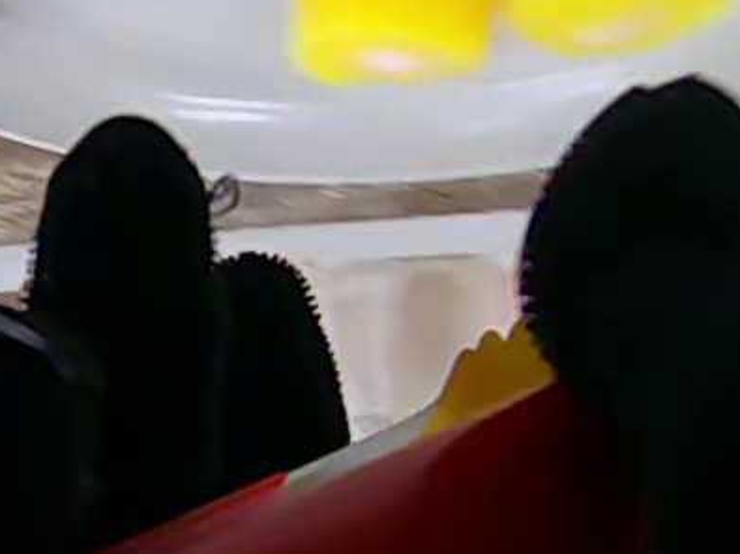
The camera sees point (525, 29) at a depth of 23.1 cm.
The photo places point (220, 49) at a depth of 29.3 cm.
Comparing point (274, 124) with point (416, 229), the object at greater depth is point (416, 229).
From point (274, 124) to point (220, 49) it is 3.5 cm.
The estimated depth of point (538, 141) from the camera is 32.4 cm.
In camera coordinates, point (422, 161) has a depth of 33.3 cm.
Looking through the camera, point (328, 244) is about 58.1 cm away.
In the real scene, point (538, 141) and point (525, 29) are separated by 9.5 cm, point to point.
